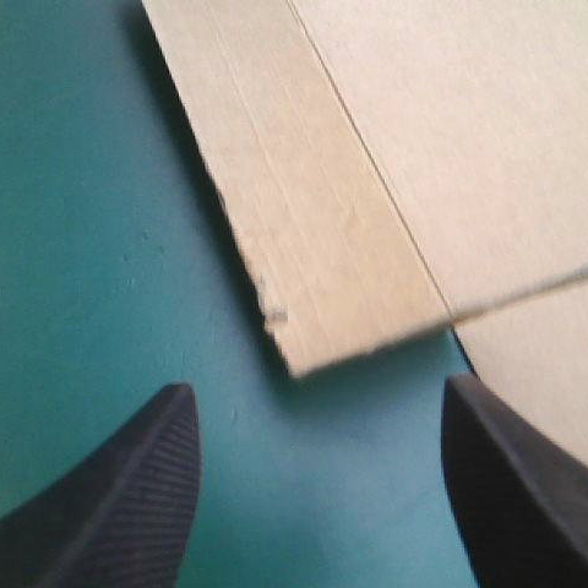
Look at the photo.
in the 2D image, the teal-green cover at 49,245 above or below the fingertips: Above.
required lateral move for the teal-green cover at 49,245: Left.
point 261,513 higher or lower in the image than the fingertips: Lower.
